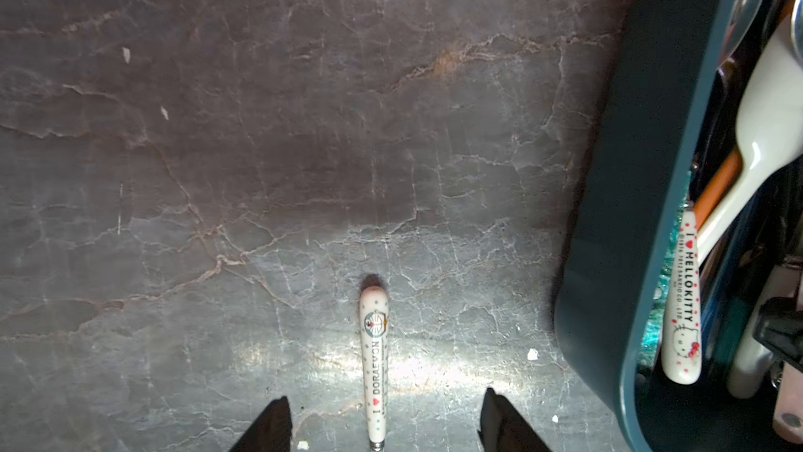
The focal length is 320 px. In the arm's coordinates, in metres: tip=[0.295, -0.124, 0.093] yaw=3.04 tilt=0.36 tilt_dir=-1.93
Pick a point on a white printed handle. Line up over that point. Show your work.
White printed handle: at (374, 298)
Going straight down, the gripper lands at: (375, 320)
Gap right in the image ≈ 0.000 m
Gap up in the image ≈ 0.011 m
Image right, in the arm's axes = (cos(yaw), sin(yaw)) = (cos(3.04), sin(3.04)) = (-0.995, 0.101)
Image up, in the arm's axes = (-sin(yaw), cos(yaw)) = (-0.101, -0.995)
Move = gap right · image right + gap up · image up = 0.000 · (-0.995, 0.101) + 0.011 · (-0.101, -0.995) = (-0.001, -0.011) m
Goal = tip + move = (0.295, -0.124) + (-0.001, -0.011) = (0.294, -0.135) m
Length of the move = √((-0.001)² + (-0.011)²) = 0.011 m
Already lined up (within 0.02 m)? 0.011 < 0.02, so yes
